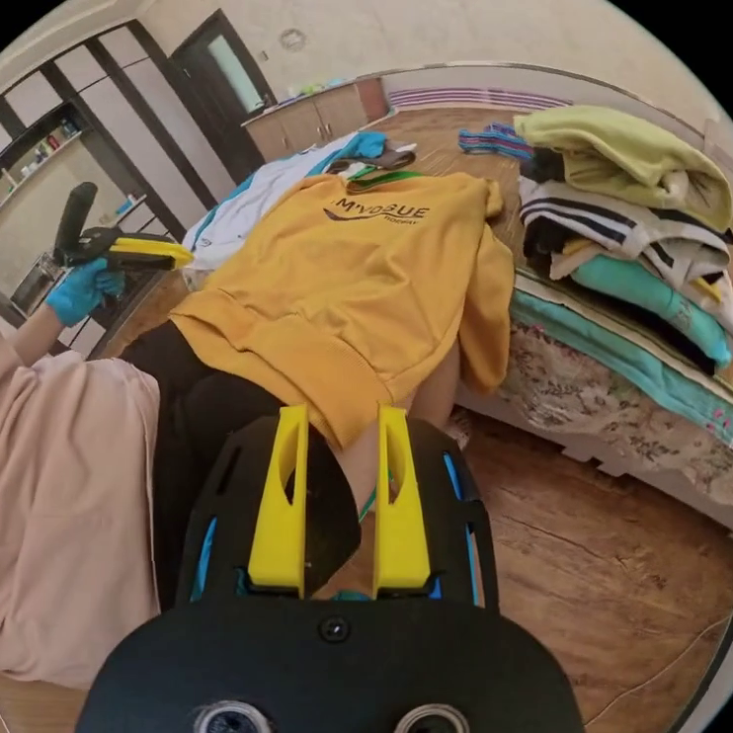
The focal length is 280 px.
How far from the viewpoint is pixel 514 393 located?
1.734ft

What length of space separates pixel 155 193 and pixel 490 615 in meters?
3.757

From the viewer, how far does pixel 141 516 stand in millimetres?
134

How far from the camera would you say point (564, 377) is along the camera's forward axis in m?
0.400

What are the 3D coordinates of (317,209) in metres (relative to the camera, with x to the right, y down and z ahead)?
(-0.103, -0.371, 0.602)

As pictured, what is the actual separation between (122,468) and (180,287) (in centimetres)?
278.0

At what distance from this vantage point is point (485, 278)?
13.97 inches

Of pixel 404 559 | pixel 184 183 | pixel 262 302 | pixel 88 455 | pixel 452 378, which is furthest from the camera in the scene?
pixel 184 183

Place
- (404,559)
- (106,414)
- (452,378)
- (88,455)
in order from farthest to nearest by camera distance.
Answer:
(452,378) → (106,414) → (88,455) → (404,559)

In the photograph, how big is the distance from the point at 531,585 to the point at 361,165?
4.278 feet

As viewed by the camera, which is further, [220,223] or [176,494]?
[220,223]

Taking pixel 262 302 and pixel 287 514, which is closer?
pixel 287 514

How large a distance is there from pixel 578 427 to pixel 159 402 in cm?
66.0

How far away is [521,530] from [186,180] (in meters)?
4.054

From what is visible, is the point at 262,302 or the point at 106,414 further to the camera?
the point at 262,302

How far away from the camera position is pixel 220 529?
5.8 cm

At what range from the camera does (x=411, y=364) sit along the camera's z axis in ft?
0.912

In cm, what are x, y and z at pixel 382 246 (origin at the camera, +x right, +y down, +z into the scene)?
(2.7, -18.0, 40.5)

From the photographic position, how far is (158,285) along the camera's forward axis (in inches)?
100.32

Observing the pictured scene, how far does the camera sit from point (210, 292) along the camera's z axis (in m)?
0.391

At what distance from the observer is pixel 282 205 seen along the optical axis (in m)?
0.591

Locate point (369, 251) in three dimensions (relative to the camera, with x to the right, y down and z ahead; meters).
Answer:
(0.009, -0.184, 0.432)

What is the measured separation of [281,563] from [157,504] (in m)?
0.169
